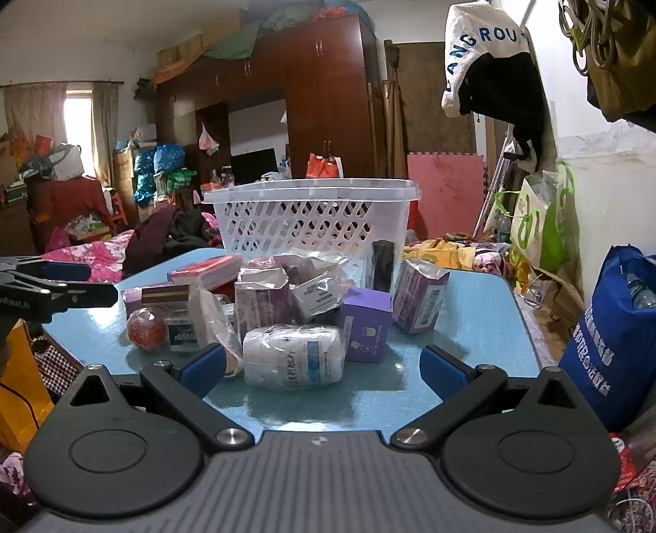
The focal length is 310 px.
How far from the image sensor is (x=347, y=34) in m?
2.02

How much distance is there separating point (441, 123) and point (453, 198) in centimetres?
72.8

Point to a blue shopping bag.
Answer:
(611,336)

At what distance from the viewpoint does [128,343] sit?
270mm

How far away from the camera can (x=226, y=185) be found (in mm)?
3172

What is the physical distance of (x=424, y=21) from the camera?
2.13 metres

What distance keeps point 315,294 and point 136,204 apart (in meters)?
3.71

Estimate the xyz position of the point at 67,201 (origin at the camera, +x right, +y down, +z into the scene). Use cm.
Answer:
(-255.9, -72.8, 216.8)

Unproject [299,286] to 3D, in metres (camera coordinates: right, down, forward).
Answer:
(-0.020, 0.009, 0.229)

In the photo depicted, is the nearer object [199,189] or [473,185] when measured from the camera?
[473,185]

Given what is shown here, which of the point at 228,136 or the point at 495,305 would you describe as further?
the point at 228,136

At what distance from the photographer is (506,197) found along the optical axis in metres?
1.55

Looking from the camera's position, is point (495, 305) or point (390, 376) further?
point (495, 305)

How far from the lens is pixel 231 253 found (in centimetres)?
41.8

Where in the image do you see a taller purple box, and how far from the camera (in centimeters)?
(420,296), 25.8 centimeters

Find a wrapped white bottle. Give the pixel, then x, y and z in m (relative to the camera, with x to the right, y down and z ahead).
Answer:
(293, 356), at (-0.021, 0.054, 0.199)

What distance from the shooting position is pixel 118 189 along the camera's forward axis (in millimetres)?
3086

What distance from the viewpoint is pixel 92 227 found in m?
2.35

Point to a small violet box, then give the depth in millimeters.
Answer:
[367, 325], 227 millimeters

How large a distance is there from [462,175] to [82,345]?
287.3cm

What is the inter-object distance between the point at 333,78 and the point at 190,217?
6.004 ft

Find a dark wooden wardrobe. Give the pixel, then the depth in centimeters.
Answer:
(328, 94), 229.4 centimeters
